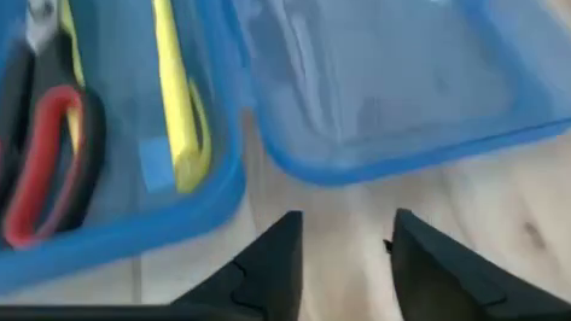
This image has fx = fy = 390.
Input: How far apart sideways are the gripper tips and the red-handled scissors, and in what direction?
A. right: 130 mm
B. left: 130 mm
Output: B
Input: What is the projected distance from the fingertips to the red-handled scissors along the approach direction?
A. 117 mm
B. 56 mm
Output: B
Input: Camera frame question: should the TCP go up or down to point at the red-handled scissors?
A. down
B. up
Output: B
